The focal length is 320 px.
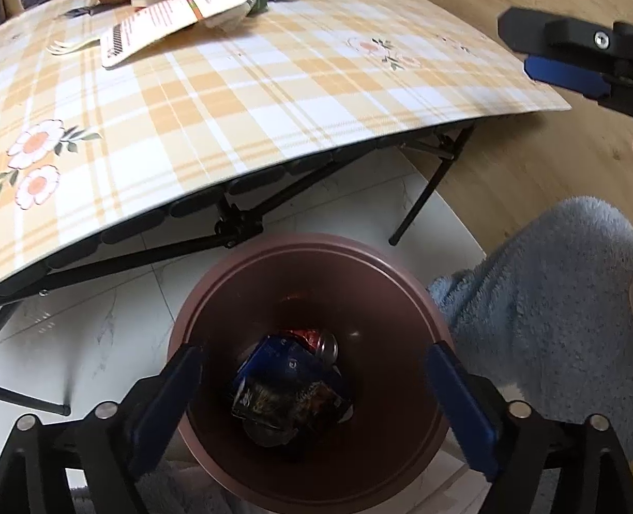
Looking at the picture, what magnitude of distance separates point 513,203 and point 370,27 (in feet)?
2.016

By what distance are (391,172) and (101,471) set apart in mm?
935

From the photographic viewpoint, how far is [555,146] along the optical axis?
1.742ft

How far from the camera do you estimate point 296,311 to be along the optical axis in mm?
415

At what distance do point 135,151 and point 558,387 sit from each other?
1.067ft

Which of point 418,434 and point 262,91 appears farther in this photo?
point 418,434

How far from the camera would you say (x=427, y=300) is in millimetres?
306

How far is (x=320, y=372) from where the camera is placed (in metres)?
0.412

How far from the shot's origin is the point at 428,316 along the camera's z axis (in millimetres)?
302

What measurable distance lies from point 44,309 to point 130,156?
0.635 meters

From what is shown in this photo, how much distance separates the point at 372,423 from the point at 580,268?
0.307m

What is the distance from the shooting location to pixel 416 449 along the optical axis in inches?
9.46

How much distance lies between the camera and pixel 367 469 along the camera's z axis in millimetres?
257

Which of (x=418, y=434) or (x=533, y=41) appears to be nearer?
(x=533, y=41)

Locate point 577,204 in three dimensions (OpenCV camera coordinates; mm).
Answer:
(274, -55, 247)

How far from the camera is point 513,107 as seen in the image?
268mm

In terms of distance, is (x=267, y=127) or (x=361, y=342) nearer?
(x=267, y=127)

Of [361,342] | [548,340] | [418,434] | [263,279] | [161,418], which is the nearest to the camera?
[161,418]

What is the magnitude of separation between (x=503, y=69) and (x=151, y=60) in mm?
455

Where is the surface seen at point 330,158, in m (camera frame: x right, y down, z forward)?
(0.007, -0.052, 0.161)

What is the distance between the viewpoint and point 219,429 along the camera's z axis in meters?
0.290

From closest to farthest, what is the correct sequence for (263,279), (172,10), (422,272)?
(172,10)
(263,279)
(422,272)

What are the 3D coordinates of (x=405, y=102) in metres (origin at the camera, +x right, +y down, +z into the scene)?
(0.063, -0.108, 0.198)
